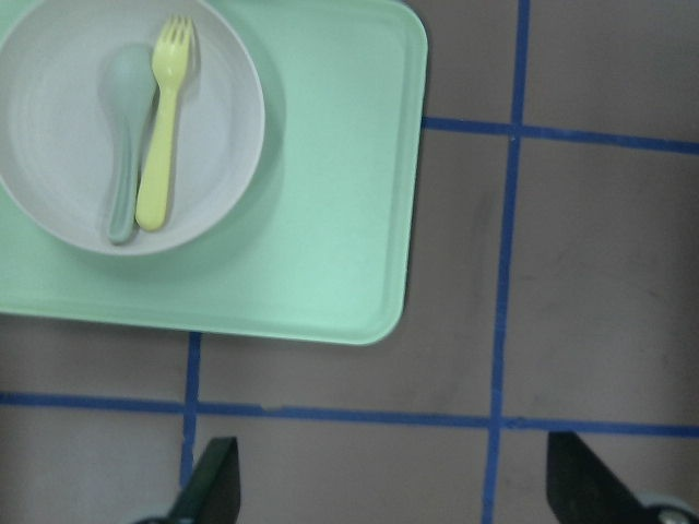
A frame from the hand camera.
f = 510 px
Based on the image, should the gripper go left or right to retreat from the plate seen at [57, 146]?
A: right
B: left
A
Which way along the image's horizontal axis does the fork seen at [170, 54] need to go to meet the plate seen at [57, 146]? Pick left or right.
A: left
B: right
A
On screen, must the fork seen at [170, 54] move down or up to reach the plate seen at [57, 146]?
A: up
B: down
B
